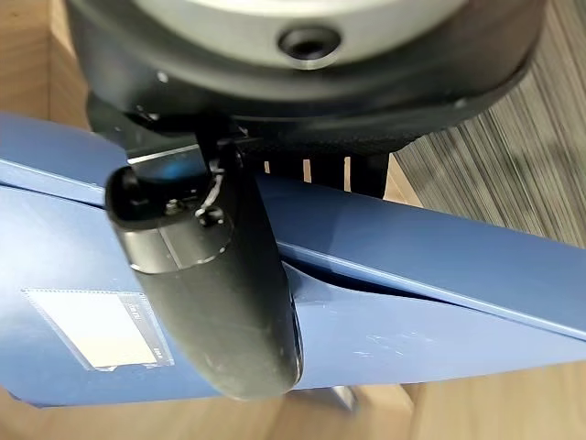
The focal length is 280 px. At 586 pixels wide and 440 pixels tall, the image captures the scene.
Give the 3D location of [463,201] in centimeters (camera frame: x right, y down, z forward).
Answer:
(40.4, -6.6, 65.2)

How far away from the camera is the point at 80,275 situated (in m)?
0.111

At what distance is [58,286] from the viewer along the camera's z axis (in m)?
0.116

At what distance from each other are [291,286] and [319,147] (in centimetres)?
4.5

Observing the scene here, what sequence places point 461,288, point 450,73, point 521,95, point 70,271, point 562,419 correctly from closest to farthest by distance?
point 450,73 < point 461,288 < point 70,271 < point 562,419 < point 521,95

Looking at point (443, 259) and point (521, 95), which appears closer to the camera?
point (443, 259)

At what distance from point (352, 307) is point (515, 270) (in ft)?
0.170

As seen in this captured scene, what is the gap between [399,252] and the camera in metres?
0.092

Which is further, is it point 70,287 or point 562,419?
point 562,419

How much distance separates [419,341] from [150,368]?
0.142m

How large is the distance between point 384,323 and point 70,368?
180 millimetres

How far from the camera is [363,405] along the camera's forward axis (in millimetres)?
556

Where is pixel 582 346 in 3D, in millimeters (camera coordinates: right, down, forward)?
(92, 37, 85)

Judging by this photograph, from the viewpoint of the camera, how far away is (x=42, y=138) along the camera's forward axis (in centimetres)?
9.2

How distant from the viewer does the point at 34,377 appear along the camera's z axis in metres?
0.172

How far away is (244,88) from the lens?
50 mm

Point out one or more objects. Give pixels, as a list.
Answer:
- folder (440,275)

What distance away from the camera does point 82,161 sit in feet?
0.290
